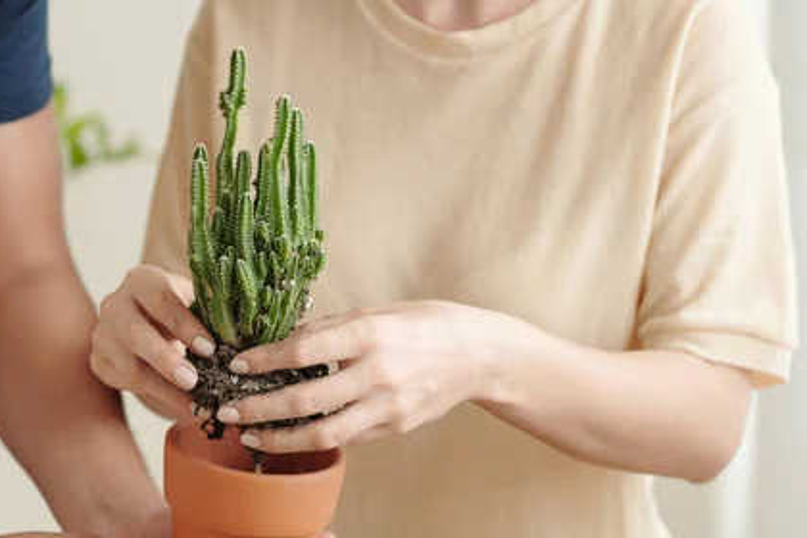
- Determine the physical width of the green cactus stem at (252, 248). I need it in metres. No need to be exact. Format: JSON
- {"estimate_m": 0.08}
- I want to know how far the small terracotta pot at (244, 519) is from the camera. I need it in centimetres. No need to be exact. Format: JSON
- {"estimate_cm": 139}
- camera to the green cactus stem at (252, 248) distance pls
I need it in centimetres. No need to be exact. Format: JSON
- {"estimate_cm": 137}
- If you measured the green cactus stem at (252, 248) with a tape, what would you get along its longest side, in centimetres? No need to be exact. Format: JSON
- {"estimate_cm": 22}
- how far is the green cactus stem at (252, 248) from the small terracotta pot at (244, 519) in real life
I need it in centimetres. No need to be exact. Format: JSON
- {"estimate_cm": 16}
